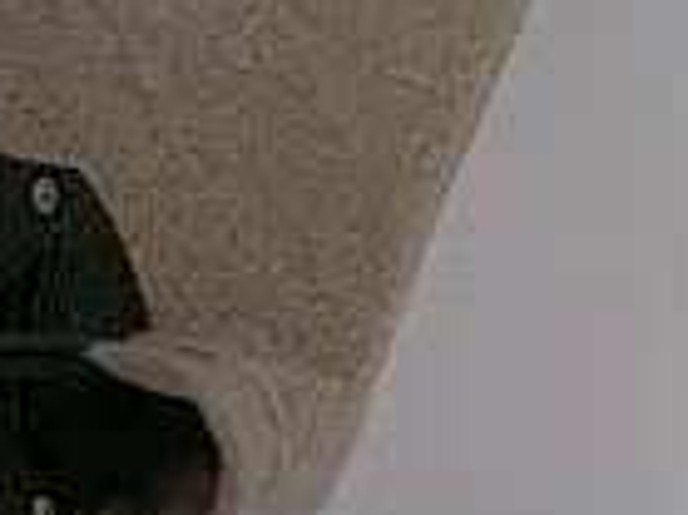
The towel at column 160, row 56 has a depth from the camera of 0.262 m.
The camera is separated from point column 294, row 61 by 0.276 m.
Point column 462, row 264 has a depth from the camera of 0.269 m.
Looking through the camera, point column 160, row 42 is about 0.264 m away.
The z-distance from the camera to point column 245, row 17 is 0.278 m.
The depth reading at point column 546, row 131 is 0.307 m.
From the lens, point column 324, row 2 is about 0.291 m away.
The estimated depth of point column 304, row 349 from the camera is 0.235 m.
